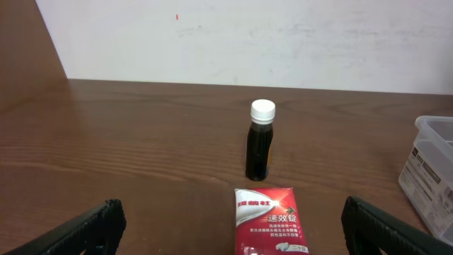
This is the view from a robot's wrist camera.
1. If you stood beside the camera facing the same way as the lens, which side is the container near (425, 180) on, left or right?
right
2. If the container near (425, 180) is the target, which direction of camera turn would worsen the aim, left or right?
left
